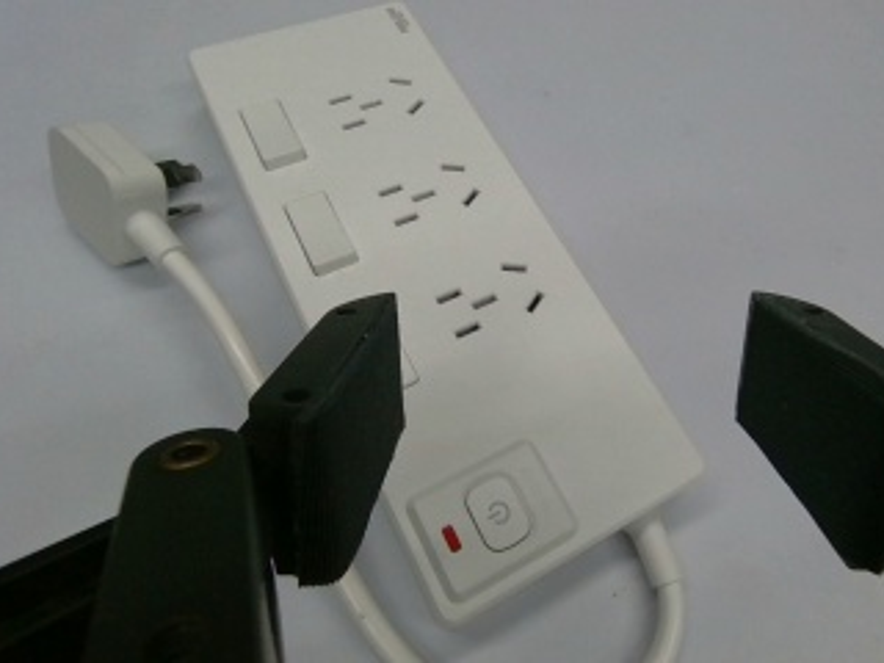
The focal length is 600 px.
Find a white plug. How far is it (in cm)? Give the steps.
Location: (111, 186)
Edges: (124, 139), (124, 261)
Span in pixels = 261 - 139 = 122 px
Real span: about 3.7 cm
Depth = focal length * real span / span in pixels = 600 * 3.7 / 122 = 18.2 cm
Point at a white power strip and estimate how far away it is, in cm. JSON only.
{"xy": [548, 451], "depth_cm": 16.8}
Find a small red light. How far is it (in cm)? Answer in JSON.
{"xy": [448, 531], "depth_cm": 15.3}
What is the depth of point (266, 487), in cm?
7.3
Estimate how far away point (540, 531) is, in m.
0.157
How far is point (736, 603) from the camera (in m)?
0.181
